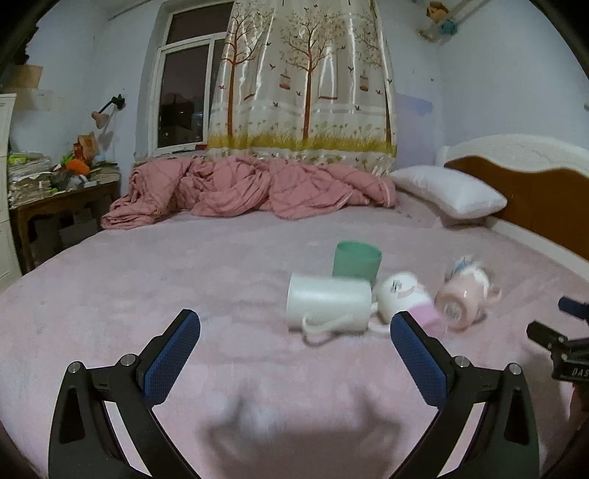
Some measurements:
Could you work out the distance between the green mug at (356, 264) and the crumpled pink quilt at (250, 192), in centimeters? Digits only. 76.2
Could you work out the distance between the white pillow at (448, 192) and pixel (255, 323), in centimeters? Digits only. 94.4
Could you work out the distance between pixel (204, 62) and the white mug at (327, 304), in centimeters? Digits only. 186.3
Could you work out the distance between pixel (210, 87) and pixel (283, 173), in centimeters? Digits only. 94.8
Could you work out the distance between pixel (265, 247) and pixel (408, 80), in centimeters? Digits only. 159.2
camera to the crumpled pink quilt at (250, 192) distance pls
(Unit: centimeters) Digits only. 101.8
